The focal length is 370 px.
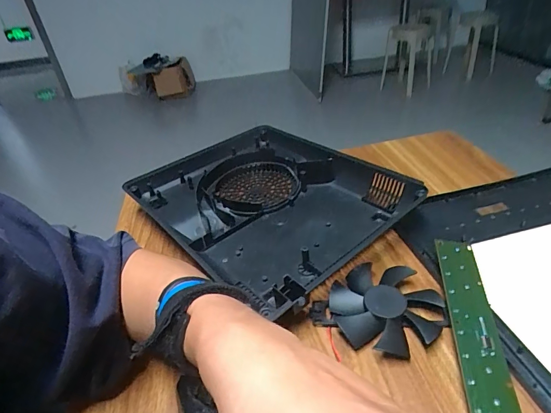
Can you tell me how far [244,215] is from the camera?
50.4 centimetres

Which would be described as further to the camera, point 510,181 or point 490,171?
point 490,171

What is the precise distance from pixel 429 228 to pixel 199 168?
1.154 ft

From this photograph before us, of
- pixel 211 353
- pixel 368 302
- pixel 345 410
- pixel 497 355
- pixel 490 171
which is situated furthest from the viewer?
pixel 490 171

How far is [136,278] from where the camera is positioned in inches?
11.77

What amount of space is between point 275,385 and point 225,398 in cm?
2.4

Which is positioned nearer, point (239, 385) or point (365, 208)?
point (239, 385)

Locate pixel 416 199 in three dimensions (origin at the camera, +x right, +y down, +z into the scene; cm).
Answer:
(16.9, -0.8, 44.4)

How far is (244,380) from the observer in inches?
6.13

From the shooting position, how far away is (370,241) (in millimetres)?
463

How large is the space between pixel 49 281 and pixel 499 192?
1.778ft

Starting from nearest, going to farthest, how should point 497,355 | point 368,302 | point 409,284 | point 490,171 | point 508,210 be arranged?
point 497,355
point 368,302
point 409,284
point 508,210
point 490,171

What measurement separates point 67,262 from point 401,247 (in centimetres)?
34.8

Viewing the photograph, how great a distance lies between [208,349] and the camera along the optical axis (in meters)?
0.18

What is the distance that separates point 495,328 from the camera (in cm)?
32.9

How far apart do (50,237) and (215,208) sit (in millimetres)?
259

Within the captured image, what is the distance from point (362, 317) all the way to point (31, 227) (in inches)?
11.25

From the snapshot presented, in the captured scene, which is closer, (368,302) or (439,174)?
(368,302)

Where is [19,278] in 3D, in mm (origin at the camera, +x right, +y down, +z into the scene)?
(-170, 48, 246)

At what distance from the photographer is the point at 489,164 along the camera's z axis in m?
0.59

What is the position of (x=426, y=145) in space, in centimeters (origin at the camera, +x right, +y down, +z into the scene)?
(26.7, -10.8, 65.3)

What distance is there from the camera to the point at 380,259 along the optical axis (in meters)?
0.44

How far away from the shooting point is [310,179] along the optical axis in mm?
559
